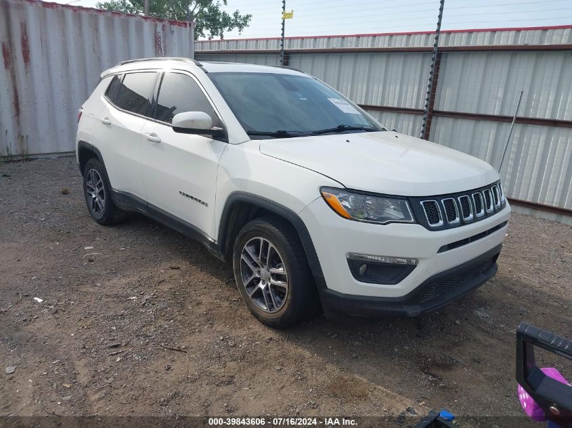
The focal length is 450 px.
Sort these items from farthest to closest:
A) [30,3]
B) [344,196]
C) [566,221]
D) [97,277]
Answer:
[30,3] > [566,221] > [97,277] > [344,196]

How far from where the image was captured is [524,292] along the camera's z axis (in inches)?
164

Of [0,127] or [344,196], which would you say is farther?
[0,127]

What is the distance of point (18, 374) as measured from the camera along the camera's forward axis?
2.69 metres

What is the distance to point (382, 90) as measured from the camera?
345 inches

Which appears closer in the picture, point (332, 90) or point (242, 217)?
point (242, 217)

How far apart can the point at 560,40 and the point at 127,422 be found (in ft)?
23.8

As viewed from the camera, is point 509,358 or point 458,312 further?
point 458,312

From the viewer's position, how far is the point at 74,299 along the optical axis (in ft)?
11.7

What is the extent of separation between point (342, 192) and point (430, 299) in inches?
34.8

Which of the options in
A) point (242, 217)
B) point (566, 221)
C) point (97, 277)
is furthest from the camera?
point (566, 221)

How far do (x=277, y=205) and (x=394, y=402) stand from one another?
1.37 metres

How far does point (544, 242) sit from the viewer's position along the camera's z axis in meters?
5.76

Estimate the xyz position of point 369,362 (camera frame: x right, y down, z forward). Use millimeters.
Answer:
(549, 981, 2959)

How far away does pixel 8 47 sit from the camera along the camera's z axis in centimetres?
796

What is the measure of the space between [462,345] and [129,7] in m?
44.2

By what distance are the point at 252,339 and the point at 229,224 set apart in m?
0.86

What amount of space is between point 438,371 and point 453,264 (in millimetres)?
720

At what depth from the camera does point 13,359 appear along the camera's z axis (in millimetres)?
2816

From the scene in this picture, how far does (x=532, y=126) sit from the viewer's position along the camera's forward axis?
693 cm

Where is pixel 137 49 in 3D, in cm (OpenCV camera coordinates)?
(-315, -348, 951)

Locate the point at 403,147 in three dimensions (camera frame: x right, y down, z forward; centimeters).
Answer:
(90, -51, 343)

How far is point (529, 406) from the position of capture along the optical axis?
57.2 inches
